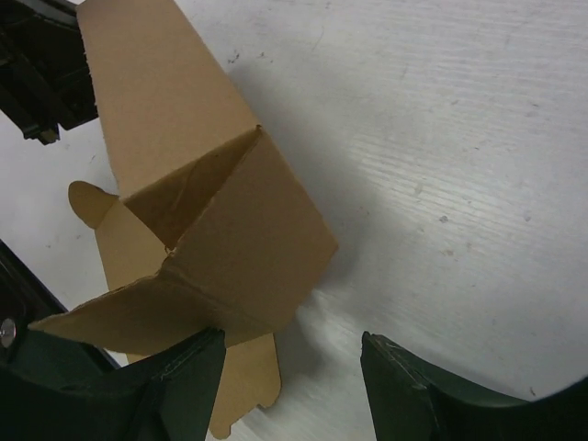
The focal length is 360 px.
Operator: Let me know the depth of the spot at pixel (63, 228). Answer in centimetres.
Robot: Approx. 36.2 centimetres
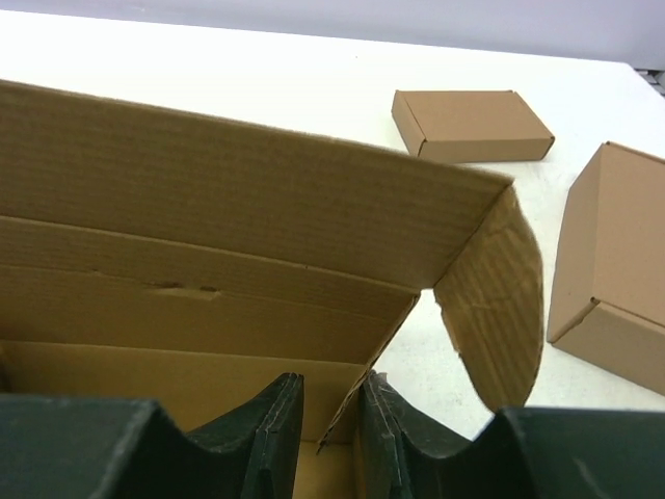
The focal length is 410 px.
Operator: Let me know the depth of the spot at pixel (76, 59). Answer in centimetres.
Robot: Approx. 43.1 centimetres
